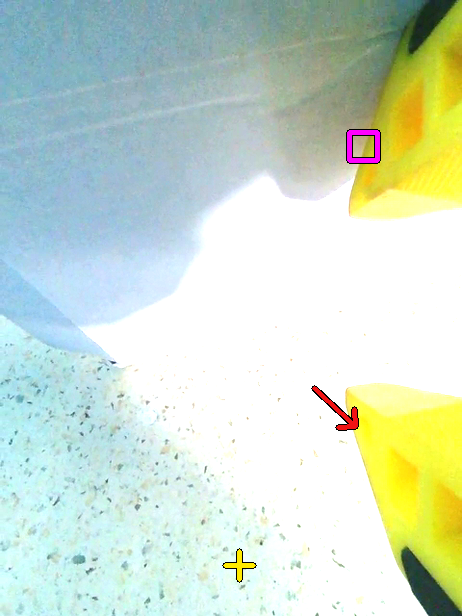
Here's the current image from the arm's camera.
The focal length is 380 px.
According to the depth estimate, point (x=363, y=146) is 3.7 inches from the camera.
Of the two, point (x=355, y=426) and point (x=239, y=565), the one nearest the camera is point (x=355, y=426).
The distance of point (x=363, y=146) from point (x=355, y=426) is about 2.7 inches.
